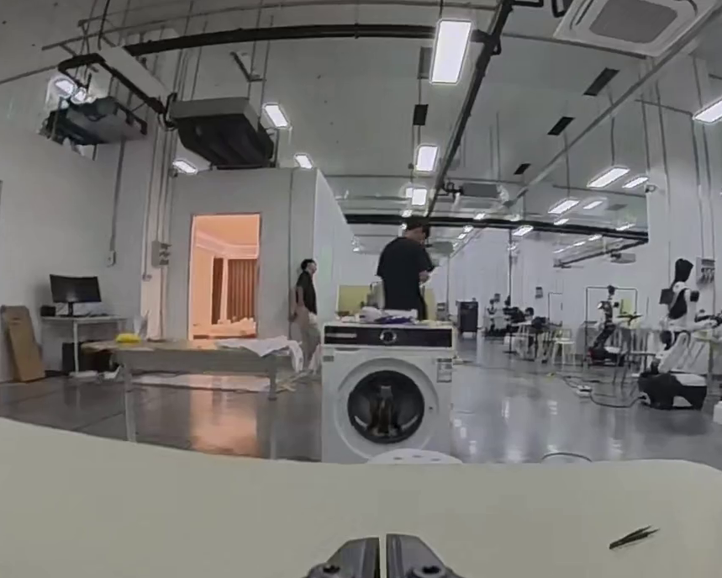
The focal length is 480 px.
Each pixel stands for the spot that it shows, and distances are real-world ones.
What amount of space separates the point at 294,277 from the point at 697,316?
5449mm

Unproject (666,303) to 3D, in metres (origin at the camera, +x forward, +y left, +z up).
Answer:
(4.400, -3.232, -0.093)

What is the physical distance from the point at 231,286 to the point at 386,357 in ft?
18.868

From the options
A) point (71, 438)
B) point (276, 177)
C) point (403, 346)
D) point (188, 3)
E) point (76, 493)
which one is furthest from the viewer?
point (276, 177)

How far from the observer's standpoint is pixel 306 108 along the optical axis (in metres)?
8.710

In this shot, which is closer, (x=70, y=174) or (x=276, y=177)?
(x=70, y=174)

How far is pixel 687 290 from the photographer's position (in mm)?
4138

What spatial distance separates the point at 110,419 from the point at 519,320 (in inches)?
248.81

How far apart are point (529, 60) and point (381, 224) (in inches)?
152.10

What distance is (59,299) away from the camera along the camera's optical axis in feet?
17.398

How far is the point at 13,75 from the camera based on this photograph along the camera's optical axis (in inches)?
249.59

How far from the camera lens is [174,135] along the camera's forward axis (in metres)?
7.131

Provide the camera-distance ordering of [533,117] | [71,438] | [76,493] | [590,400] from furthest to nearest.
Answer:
1. [533,117]
2. [590,400]
3. [71,438]
4. [76,493]

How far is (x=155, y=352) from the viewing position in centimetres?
206.1

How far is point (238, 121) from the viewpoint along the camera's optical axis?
5.911 m

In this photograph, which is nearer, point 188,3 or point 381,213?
point 188,3

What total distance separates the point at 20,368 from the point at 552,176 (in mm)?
8844

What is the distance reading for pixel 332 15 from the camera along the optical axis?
608.5 cm

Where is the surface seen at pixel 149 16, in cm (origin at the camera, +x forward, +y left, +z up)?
(598.9, 316.0, 407.6)

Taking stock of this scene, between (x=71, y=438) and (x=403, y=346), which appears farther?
(x=403, y=346)

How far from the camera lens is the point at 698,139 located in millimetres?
6126

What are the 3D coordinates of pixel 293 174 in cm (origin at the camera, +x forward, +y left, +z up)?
(731.4, 105.4, 178.8)

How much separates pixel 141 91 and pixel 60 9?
2.648 meters
